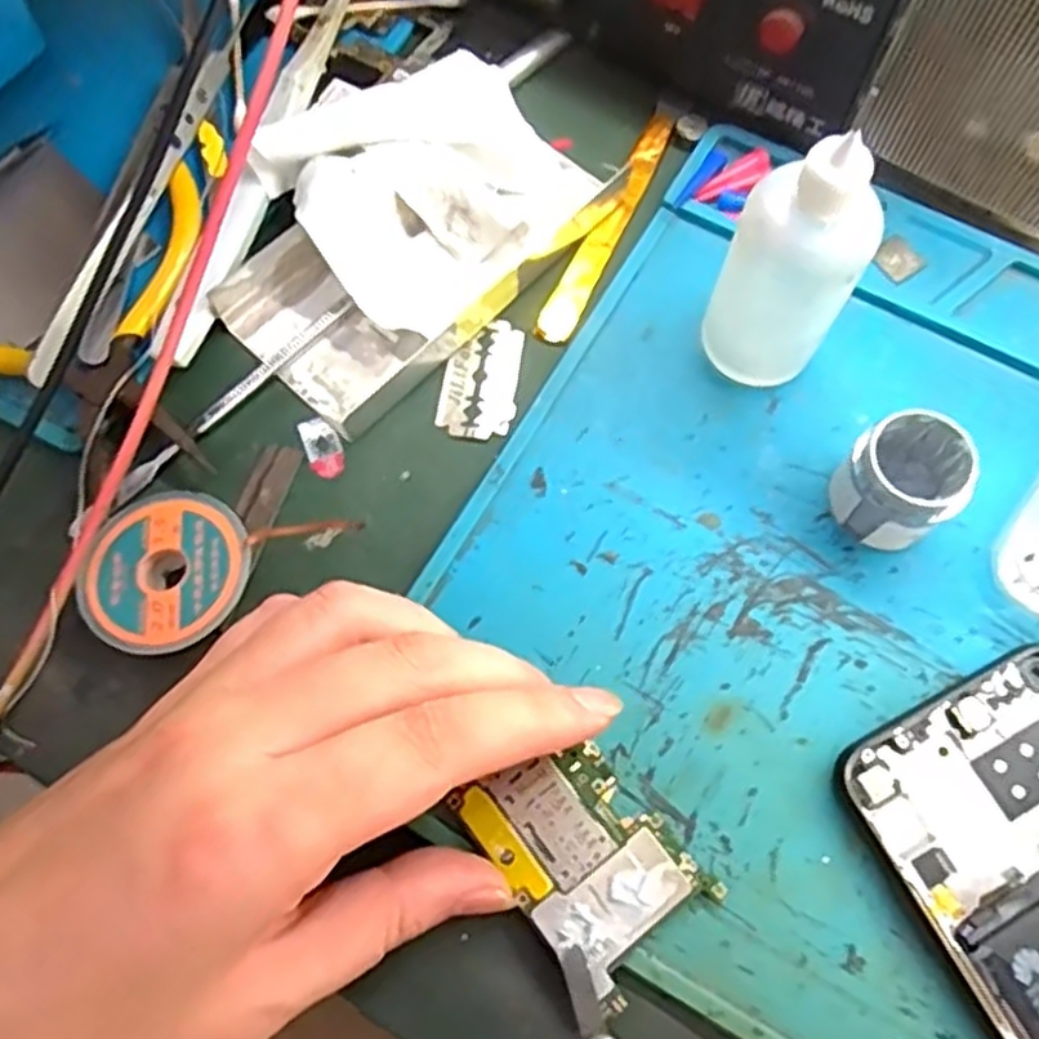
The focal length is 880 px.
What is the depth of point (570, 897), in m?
0.216
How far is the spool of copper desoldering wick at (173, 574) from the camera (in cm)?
24.3
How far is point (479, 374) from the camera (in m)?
0.271
